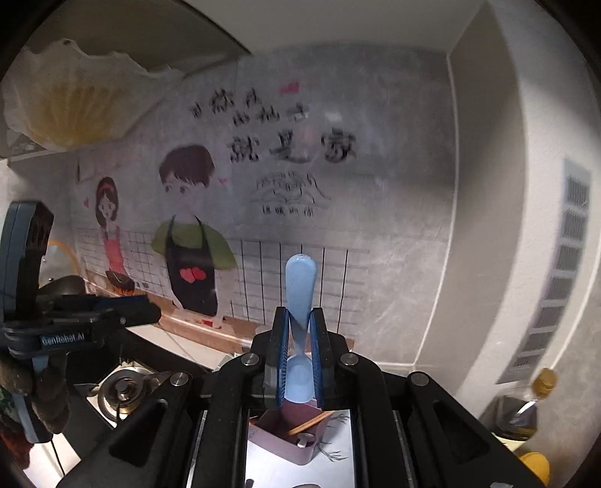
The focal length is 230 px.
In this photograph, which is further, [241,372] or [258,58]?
[258,58]

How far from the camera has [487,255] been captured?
0.213 metres

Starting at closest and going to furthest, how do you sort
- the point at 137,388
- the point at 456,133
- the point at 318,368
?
the point at 318,368 < the point at 456,133 < the point at 137,388

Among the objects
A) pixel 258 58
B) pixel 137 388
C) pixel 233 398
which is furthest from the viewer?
pixel 137 388

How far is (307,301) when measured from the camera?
0.112 metres

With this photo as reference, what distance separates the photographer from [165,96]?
0.385 m

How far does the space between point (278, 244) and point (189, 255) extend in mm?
231

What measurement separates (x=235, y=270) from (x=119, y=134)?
21.64 inches

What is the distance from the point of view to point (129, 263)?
1.937 ft

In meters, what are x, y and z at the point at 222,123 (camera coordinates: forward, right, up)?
(0.380, -0.149, 0.257)

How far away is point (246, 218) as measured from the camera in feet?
1.414

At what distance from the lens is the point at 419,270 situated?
37.7 cm

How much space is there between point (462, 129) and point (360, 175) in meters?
0.200

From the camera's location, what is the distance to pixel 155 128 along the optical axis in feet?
1.372

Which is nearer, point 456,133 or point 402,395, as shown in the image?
point 402,395

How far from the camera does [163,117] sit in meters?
0.404

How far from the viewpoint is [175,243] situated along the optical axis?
0.502 m

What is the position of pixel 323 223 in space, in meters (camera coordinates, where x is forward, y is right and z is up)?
(0.396, 0.042, 0.055)

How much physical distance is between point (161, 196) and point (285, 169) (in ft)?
1.055

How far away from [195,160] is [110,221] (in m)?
0.433

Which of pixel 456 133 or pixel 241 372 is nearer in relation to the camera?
pixel 241 372

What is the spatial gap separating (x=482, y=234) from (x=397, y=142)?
19.7 centimetres

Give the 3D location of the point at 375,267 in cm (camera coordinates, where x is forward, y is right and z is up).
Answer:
(39.7, 13.6, -2.1)
